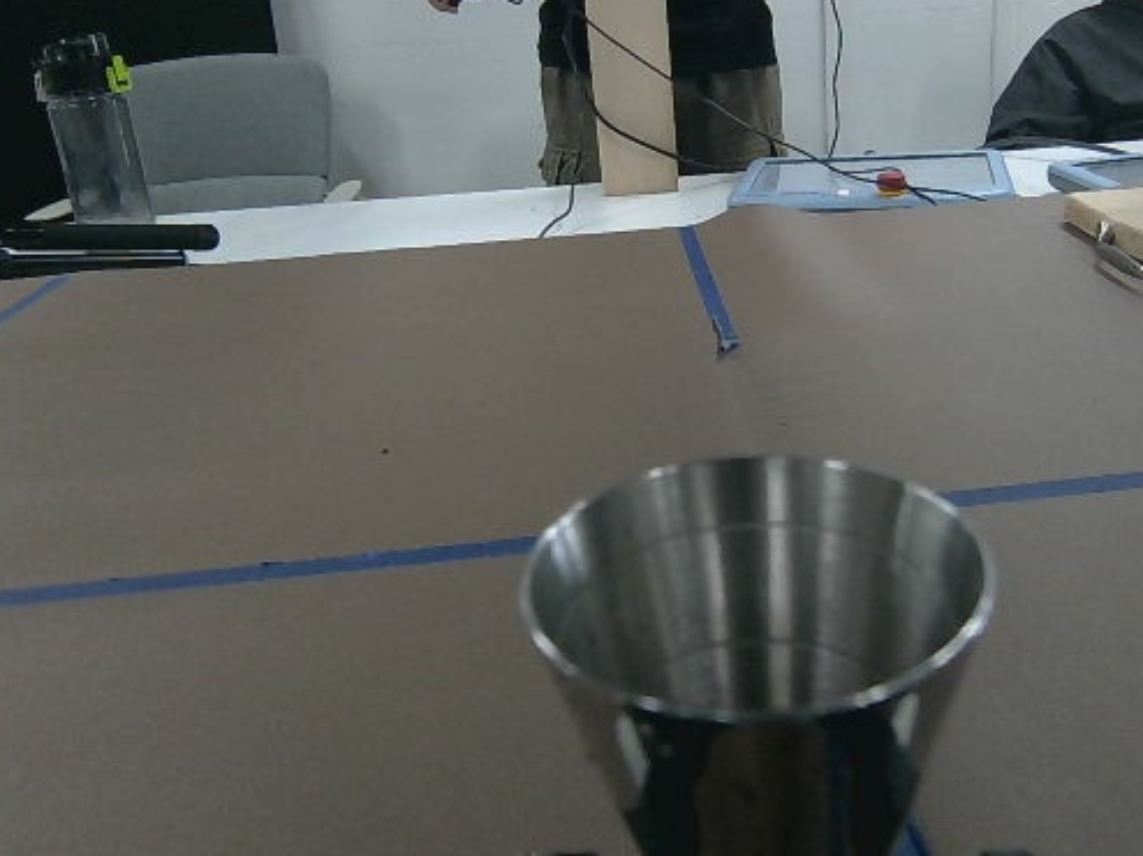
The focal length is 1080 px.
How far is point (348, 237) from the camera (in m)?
1.211
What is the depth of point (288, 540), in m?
0.360
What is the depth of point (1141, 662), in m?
0.275
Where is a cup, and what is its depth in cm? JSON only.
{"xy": [755, 625], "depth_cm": 14.0}
